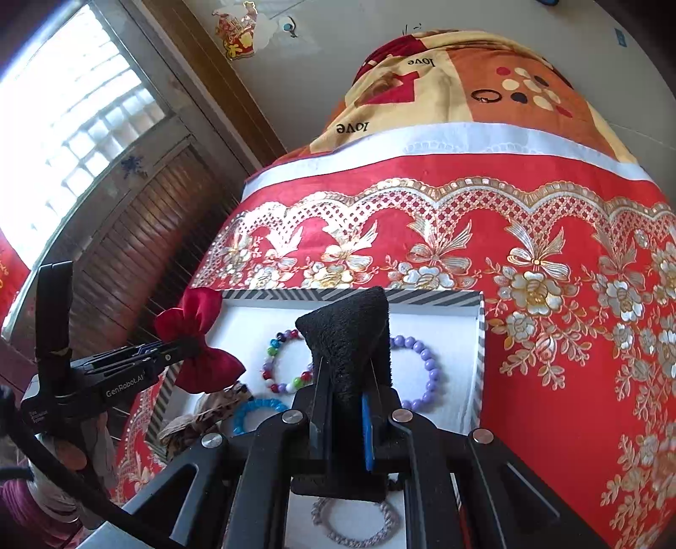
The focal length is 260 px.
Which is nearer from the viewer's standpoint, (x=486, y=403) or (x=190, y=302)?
(x=486, y=403)

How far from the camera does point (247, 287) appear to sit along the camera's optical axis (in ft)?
1.162

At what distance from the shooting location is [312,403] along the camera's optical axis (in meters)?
0.088

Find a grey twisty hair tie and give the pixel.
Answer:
(355,524)

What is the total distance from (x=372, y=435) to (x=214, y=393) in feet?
0.677

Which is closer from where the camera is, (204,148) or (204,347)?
(204,347)

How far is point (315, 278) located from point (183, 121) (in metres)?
0.581

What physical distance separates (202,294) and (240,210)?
0.274 meters

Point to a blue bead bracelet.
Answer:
(257, 412)

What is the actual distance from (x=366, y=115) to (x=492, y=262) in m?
0.296

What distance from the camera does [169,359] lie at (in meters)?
0.174

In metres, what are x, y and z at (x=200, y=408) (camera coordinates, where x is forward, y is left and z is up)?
(0.223, 0.143, -0.111)

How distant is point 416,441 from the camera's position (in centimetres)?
6.7

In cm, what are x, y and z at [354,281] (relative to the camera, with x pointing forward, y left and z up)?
(27.9, -1.5, 1.9)

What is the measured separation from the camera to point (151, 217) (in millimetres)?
453

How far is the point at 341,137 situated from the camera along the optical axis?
1.165ft

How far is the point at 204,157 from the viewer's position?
53.9 centimetres

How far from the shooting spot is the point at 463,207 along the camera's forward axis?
0.246 metres

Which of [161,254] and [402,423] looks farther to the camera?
[161,254]
